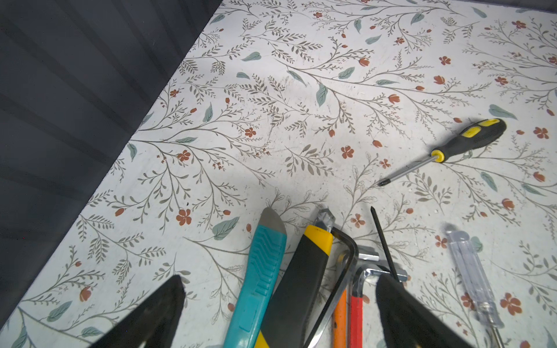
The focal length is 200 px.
Operator: Would a leftward sideways sweep of the gripper, in the camera's view, be the direction that could clip the black-handled screwdriver @ x=484, y=132?
Robot: no
Operator: To get the black-handled screwdriver @ x=484, y=132 closer to the gripper, should someone slide it right or left in the camera image?
Robot: left
